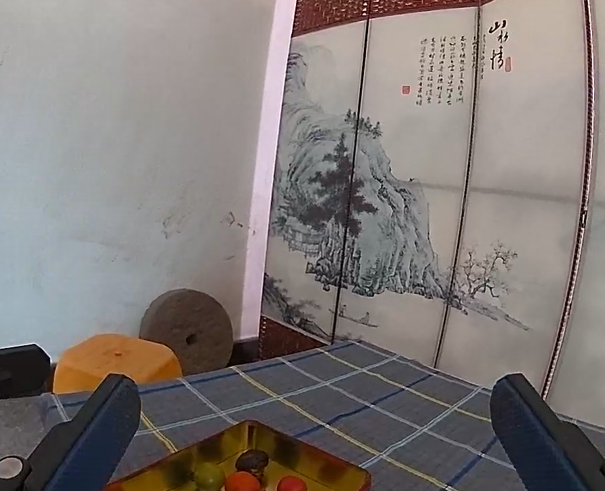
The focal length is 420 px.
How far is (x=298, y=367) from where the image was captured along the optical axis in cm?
78.1

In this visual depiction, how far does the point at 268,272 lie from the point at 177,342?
566 mm

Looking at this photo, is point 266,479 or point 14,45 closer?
point 266,479

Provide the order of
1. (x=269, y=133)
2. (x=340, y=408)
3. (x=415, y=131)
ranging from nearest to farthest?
1. (x=340, y=408)
2. (x=415, y=131)
3. (x=269, y=133)

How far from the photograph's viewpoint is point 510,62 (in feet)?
3.639

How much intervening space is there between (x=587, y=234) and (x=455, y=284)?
0.535 meters

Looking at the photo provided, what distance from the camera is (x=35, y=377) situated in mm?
136

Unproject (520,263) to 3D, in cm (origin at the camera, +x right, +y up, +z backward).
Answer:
(62.1, -4.9, -107.8)

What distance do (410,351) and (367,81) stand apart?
3.542 ft

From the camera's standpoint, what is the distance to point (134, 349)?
111.7 centimetres

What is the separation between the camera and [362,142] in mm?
1628

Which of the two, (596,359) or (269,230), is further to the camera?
(269,230)

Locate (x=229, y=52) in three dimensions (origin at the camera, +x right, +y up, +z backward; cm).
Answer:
(-35.1, 92.5, -183.3)

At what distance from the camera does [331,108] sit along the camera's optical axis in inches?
68.56

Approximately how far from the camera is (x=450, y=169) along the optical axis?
1364 mm

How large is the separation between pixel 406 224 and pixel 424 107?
44.1 cm

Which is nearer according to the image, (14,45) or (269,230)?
(14,45)

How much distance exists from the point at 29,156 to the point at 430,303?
5.296 ft

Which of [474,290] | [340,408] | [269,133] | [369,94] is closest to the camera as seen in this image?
[340,408]

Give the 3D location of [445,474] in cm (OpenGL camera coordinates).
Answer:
(18.4, -29.7, -46.2)

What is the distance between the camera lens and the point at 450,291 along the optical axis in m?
1.365

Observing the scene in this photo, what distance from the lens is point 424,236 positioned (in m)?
1.443

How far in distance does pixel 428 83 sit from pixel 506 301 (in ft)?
2.716
